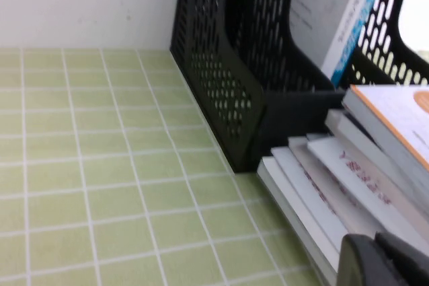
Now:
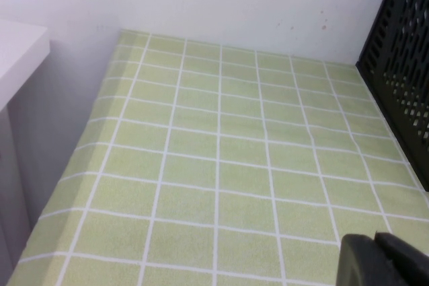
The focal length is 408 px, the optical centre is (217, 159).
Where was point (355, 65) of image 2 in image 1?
[169, 50]
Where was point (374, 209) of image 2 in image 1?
[190, 205]
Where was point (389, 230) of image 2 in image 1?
[203, 223]
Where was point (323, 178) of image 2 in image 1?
[140, 186]
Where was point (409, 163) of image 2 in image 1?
[220, 149]
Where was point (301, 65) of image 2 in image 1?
[114, 59]
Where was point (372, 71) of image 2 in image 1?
[182, 56]
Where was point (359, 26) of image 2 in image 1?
[162, 12]
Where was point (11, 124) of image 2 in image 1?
out of view
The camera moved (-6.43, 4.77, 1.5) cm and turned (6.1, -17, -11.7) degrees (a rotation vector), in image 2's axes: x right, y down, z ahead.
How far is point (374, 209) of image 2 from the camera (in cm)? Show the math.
In image 1: (190, 205)
Lens distortion: small
Without the rotation = (190, 205) rotated by (-6.1, 17, 11.7) degrees = (299, 257)
Shift in x = 299 - 374 = -75 px
Pixels from centre = 299 - 217 = 82 px
Depth = (focal length · move right - pixels from centre · move ahead) / shift = (408 · (-6.43) - 82 · 1.5) / (-75) = (-2623.44 - 123) / (-75) = -2746.44 / (-75) = 36.6 cm
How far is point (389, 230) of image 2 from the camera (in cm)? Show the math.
In image 1: (203, 223)
Lens distortion: small
Without the rotation = (203, 223) rotated by (-6.1, 17, 11.7) degrees = (309, 279)
Shift in x = 309 - 389 = -80 px
Pixels from centre = 309 - 217 = 92 px
Depth = (focal length · move right - pixels from centre · move ahead) / shift = (408 · (-6.43) - 92 · 1.5) / (-80) = (-2623.44 - 138) / (-80) = -2761.44 / (-80) = 34.5 cm
